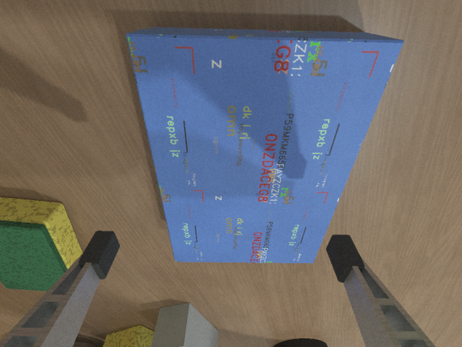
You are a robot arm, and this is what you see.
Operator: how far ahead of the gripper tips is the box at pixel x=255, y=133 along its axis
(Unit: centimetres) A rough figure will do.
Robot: 3 cm
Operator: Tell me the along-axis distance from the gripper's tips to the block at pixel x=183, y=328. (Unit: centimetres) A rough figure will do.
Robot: 4 cm
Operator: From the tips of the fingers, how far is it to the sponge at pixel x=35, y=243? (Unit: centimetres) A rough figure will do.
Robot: 15 cm
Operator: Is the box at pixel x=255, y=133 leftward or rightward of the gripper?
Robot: right
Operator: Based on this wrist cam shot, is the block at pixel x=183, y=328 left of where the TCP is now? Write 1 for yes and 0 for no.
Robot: 1
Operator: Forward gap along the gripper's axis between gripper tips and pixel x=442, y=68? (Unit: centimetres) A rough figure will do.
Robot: 7 cm
